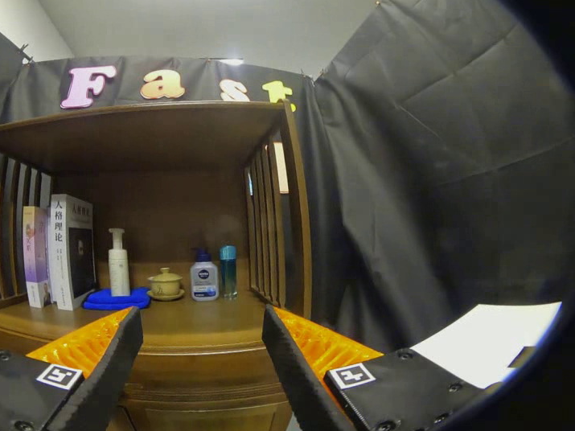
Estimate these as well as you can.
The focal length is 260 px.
Operator: Order the countertop at (202, 317) and point (251, 343) by distance to the camera: which is closest?
Robot: Point (251, 343)
Operator: Tell me if the white pump bottle at (120, 264) is beyond 0.29 m from the camera.
Robot: Yes
Operator: Give me the range from the camera to the blue cloth at (118, 300). Answer in meters.
Robot: 0.404 m
Operator: Please estimate how far the small lidded tea bowl at (166, 283) lies from the blue cloth at (118, 300). Answer in meters.
Robot: 0.114 m
Operator: So how far away from us is the small lidded tea bowl at (166, 283) in this picture? Answer in meters.
Robot: 0.494 m
